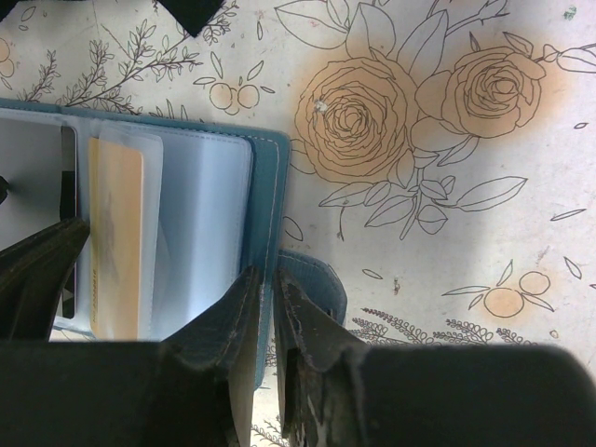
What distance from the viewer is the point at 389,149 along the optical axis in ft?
0.441

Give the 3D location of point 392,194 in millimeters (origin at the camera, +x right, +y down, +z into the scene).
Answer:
(31, -10, 137)

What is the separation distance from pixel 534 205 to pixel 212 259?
11.0cm

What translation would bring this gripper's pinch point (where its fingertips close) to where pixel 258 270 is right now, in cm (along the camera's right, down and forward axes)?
(-0.3, -0.2, 0.1)

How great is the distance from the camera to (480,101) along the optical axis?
125mm

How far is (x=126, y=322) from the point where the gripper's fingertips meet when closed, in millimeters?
65

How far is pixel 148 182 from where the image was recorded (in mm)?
143

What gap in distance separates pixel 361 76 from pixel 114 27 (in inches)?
3.77

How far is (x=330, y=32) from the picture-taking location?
131 mm

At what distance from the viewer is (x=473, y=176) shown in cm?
13.0

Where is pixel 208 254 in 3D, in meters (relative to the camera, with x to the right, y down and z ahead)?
(-0.035, 0.012, 0.153)

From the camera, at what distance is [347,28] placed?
13.0 centimetres

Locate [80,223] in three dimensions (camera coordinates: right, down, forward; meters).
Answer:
(-0.088, 0.000, 0.156)

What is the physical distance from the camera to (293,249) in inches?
5.90

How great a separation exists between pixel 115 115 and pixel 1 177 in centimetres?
6.4

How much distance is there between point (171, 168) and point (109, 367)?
12.5 cm

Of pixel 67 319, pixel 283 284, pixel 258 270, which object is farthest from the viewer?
pixel 67 319

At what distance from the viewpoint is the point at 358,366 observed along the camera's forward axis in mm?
38

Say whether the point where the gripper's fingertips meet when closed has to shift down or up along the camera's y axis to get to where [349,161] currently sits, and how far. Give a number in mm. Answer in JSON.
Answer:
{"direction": "up", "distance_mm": 41}

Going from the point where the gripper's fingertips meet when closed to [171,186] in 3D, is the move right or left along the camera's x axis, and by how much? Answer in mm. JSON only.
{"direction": "left", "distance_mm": 36}

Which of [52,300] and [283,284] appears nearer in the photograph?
[283,284]

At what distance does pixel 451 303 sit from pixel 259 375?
8.0cm

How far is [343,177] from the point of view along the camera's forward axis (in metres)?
0.140

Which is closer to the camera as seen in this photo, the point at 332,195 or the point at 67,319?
the point at 332,195

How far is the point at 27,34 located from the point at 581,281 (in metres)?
0.223

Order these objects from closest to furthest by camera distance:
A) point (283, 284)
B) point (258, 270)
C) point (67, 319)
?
1. point (283, 284)
2. point (258, 270)
3. point (67, 319)
